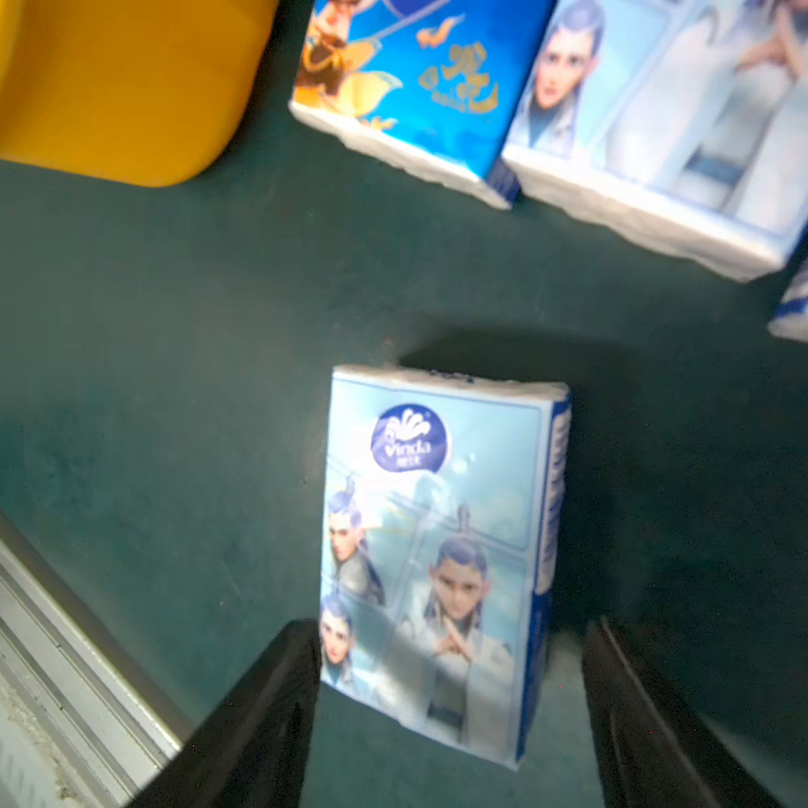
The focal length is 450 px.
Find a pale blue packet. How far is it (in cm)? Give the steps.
Pixel: (447, 450)
Opposite edges: (422, 733), (453, 375)
Apparent span = sqrt((453 - 422)^2 + (733 - 375)^2) = 359 px
Actual span ≈ 7.3 cm
Depth = focal length * actual span / apparent span = 450 * 7.3 / 359 = 9.2 cm
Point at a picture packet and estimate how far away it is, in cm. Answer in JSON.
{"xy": [411, 74], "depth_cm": 8.9}
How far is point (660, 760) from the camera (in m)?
0.067
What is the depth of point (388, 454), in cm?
9.8
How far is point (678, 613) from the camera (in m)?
0.103
